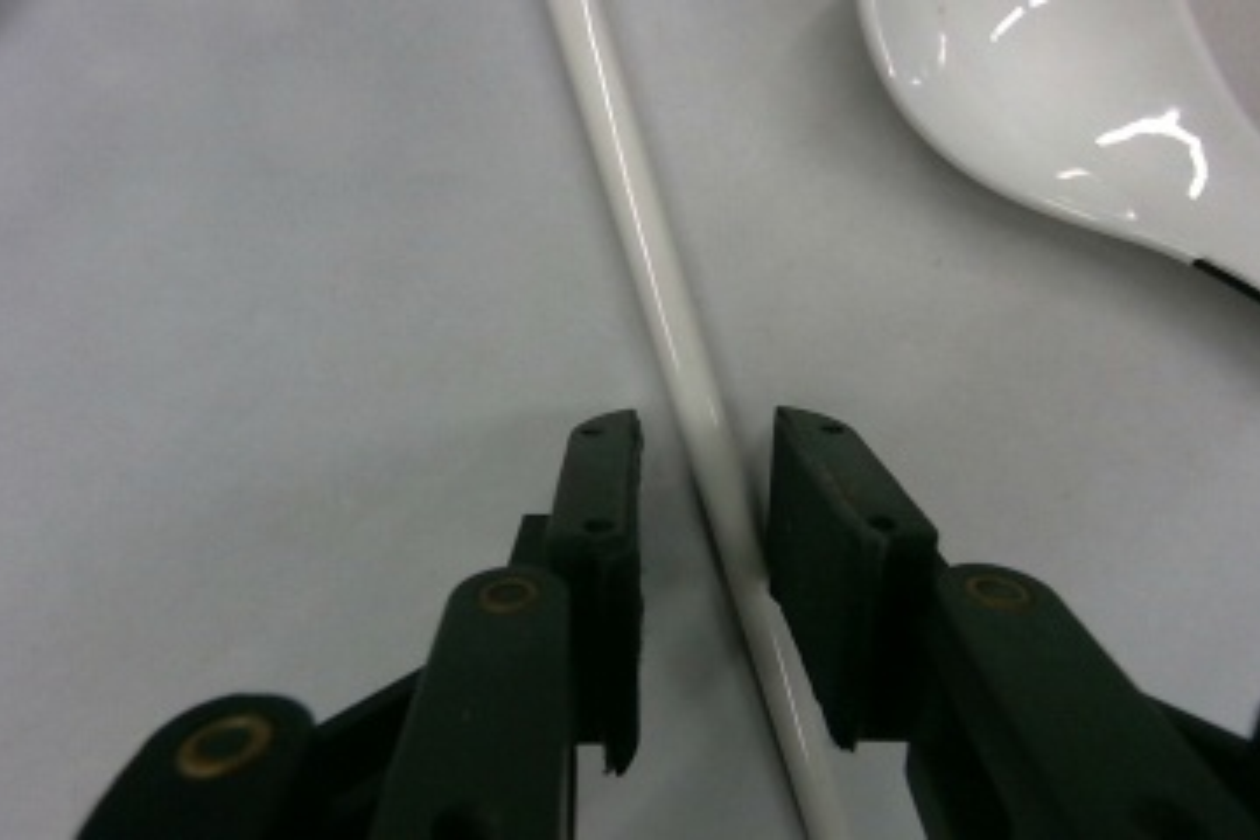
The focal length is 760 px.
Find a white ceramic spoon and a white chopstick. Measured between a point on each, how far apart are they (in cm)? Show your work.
White ceramic spoon: at (1062, 96), depth: about 10.3 cm
White chopstick: at (635, 187), depth: about 10.8 cm
Gap in the image plane: about 6.0 cm
Depth gap = 10.8 - 10.3 = 0.5 cm
Total distance = sqrt(gap in the image plane^2 + depth gap^2) = sqrt(6.0^2 + 0.5^2) = 6.0 cm
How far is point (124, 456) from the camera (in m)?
0.104
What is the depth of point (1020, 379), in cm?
11.4
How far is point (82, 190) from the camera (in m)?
0.103
